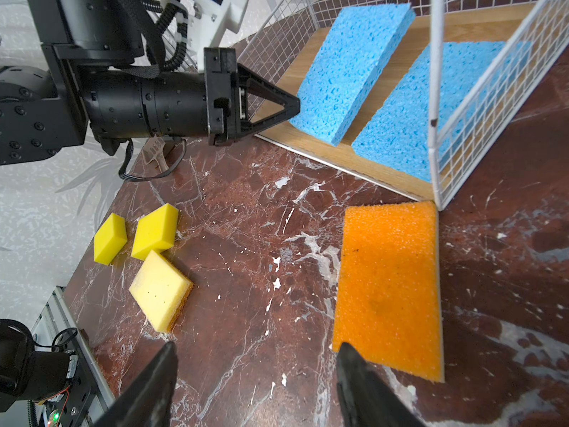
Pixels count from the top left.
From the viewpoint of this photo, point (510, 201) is 0.20 meters away.
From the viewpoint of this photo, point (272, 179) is 0.33 meters away.
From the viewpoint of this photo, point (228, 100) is 0.21 meters away.
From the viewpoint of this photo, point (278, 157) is 0.34 meters away.
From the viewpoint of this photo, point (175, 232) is 0.39 meters away.
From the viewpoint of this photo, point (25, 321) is 0.53 meters away.
